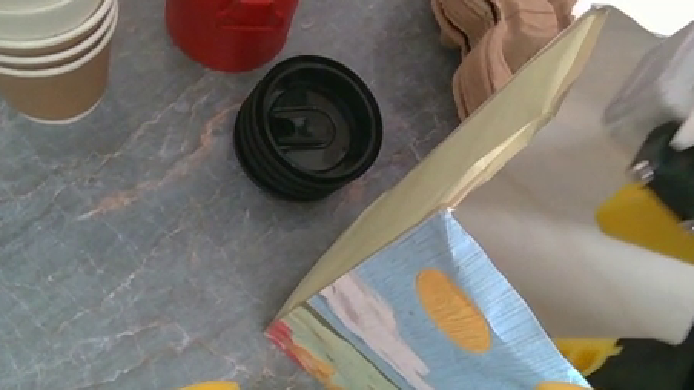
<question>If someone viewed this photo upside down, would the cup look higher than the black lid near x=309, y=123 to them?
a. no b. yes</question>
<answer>a.</answer>
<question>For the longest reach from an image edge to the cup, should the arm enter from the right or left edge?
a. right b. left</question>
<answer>a.</answer>
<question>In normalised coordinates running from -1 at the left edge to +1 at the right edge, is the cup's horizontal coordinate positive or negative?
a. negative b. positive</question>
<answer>a.</answer>
